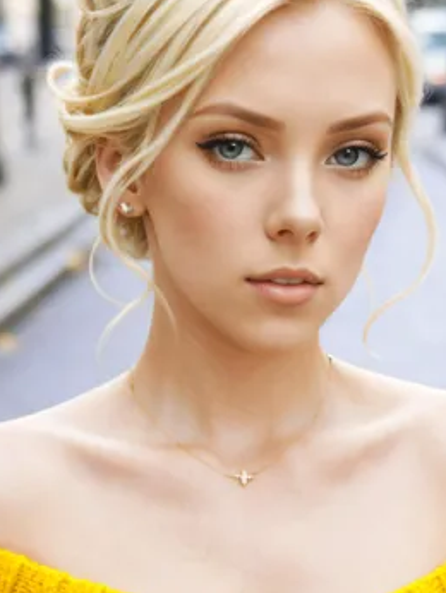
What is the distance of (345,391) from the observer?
75.7 inches

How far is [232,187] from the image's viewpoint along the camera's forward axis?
5.46 feet

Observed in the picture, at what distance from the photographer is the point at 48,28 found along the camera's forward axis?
113 feet

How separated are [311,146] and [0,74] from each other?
7358 cm

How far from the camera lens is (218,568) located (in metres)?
1.76

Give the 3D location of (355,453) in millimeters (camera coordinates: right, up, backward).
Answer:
(140, -166, -1846)

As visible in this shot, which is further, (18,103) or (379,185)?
(18,103)

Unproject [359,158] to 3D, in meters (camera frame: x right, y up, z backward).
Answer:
(0.13, 0.14, -1.73)

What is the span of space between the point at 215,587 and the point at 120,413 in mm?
237

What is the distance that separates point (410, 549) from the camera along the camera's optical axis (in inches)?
70.4

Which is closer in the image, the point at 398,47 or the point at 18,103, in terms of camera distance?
the point at 398,47

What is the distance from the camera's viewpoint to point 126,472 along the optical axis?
71.6 inches

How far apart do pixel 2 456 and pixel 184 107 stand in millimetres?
423

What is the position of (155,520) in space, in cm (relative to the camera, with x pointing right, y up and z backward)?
(-7, -23, -178)

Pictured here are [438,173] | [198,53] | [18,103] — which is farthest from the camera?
[18,103]

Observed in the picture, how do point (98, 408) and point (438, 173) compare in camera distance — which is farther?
point (438, 173)

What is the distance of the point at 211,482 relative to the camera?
1.82 metres

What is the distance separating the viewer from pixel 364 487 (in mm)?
1822

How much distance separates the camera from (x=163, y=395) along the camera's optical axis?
1.88m

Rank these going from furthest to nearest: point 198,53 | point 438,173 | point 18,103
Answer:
point 18,103 → point 438,173 → point 198,53

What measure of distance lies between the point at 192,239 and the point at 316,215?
0.42 feet

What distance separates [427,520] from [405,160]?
1.24 feet

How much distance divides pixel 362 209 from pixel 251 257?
0.43 ft
